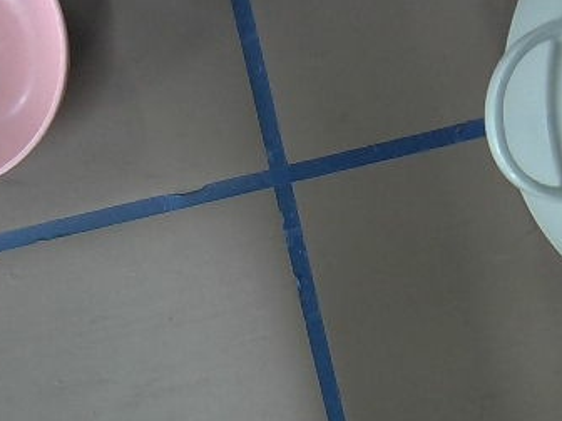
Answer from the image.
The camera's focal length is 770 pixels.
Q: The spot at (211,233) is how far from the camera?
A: 42.8 cm, roughly.
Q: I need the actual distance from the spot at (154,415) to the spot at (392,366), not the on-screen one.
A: Just about 14.0 cm.
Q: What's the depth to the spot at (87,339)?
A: Looks like 43.4 cm.
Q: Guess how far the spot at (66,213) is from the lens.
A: The camera is 42.6 cm from the spot at (66,213).
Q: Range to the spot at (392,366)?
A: 43.8 cm, roughly.
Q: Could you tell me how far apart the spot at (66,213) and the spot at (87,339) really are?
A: Looks like 7.3 cm.
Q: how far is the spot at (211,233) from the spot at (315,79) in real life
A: I'd say 10.0 cm.
